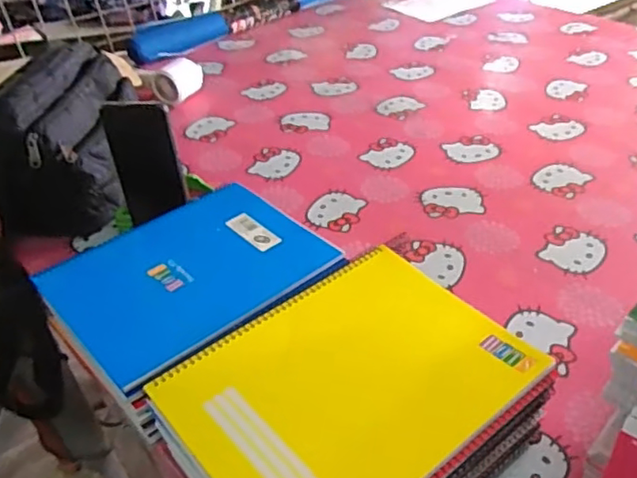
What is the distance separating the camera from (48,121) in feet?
2.337

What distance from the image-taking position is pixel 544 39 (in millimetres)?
1195

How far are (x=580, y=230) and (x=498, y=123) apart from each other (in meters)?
0.283

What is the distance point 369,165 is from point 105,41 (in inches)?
29.70

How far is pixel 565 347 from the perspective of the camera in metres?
0.568

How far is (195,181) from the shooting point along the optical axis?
2.683 feet

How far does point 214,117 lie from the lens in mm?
1031

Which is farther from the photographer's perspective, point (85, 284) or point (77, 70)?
point (77, 70)

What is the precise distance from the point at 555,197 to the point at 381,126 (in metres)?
0.306

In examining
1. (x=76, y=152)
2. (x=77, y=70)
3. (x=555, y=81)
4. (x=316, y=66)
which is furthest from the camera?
(x=316, y=66)

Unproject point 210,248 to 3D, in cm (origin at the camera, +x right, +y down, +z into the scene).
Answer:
(-11.3, 1.2, 64.7)

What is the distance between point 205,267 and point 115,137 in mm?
193

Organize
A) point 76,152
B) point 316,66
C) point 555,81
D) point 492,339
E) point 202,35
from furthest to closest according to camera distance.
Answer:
point 202,35 → point 316,66 → point 555,81 → point 76,152 → point 492,339

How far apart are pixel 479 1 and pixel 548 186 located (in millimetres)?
754

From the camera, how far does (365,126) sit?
37.79 inches

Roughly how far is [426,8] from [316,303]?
3.480 ft

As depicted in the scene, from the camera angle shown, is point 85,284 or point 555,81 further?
point 555,81

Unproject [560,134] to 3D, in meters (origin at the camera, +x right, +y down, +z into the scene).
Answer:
(0.369, -0.158, 0.897)

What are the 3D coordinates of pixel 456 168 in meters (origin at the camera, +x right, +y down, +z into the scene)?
(0.196, -0.099, 0.845)

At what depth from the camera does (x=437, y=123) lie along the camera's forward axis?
954 millimetres

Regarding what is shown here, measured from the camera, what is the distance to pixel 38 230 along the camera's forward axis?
75.0 centimetres

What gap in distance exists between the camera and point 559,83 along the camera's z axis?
1.033 meters

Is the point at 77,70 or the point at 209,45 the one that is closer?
the point at 77,70
